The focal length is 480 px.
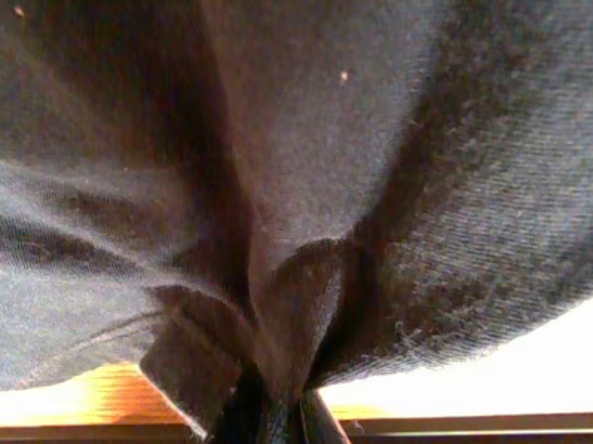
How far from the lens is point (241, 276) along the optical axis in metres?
0.111

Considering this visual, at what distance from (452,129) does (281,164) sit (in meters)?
0.029

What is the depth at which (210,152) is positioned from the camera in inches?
3.56

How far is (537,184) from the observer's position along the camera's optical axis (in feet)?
0.264

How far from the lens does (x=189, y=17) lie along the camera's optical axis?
0.071 m

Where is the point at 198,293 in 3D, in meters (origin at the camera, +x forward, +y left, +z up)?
(0.122, 0.025, -0.018)

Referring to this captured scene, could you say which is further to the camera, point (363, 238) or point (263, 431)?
point (363, 238)

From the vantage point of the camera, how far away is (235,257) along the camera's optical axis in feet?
0.355

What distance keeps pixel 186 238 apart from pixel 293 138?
37 mm

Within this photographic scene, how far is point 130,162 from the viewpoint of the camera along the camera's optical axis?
9.0cm

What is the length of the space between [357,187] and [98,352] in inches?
4.17

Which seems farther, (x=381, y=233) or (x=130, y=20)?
(x=381, y=233)

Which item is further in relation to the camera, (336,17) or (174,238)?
(174,238)

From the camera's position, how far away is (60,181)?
3.66 inches

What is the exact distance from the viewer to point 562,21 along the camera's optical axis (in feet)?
0.207

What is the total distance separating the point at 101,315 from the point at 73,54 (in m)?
0.085

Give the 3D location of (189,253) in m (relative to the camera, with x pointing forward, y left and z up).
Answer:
(0.108, 0.024, -0.007)
